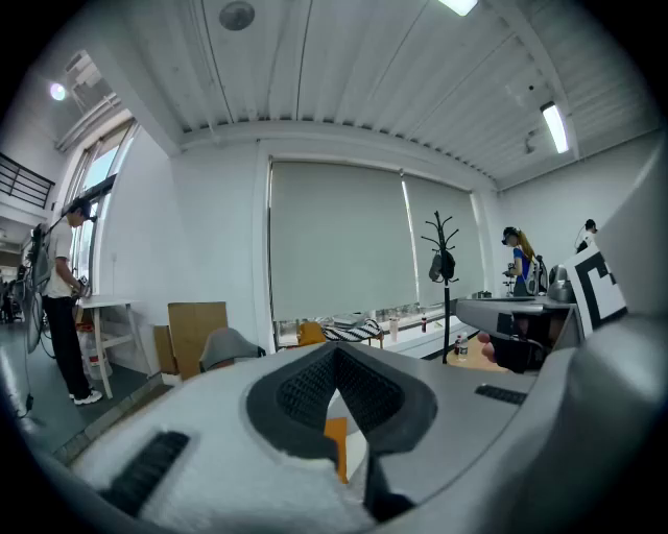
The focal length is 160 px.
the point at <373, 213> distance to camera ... 180cm
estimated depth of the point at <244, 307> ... 127cm
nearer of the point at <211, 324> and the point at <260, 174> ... the point at <211, 324>
